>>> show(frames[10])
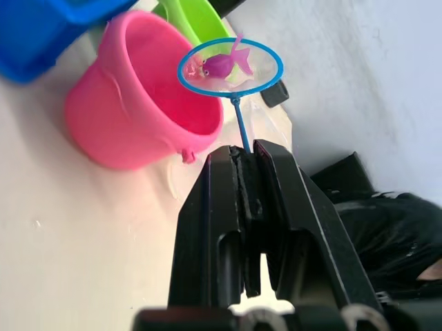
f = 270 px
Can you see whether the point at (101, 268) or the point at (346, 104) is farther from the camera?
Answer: point at (346, 104)
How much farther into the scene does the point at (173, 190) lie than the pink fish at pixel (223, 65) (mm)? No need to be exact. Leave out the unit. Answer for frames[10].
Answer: 99
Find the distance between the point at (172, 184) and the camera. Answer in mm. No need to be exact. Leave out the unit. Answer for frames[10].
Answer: 290
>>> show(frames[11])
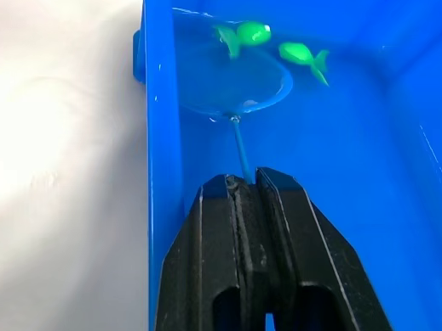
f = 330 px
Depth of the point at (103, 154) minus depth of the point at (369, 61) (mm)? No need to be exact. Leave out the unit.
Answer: -72
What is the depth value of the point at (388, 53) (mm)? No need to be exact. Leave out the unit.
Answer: 238
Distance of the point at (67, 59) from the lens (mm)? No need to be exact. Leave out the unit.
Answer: 197
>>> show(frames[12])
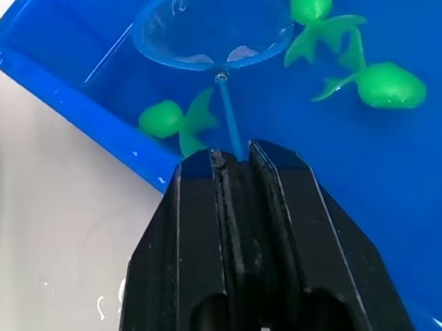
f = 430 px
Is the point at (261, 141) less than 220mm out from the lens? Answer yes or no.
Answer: Yes.
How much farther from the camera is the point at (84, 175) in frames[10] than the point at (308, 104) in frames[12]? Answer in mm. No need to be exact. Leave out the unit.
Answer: 45
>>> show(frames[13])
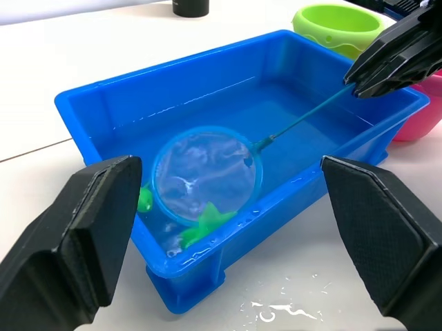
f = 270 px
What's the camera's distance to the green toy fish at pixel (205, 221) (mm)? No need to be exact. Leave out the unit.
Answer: 201
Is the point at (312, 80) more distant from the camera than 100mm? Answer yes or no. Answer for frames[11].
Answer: Yes.
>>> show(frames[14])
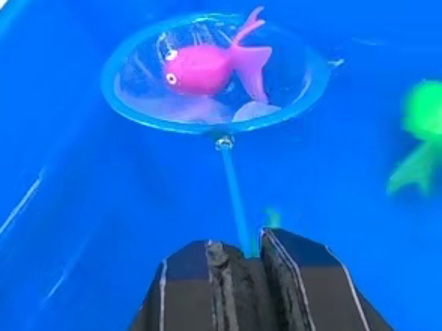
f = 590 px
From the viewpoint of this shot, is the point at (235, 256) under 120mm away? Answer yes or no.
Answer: Yes.
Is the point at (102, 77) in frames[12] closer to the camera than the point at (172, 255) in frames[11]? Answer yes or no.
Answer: No.
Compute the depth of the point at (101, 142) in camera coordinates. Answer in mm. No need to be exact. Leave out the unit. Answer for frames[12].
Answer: 137
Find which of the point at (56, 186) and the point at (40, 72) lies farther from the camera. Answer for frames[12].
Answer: point at (56, 186)
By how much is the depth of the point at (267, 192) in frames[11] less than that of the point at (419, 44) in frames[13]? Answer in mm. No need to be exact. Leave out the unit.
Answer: 79
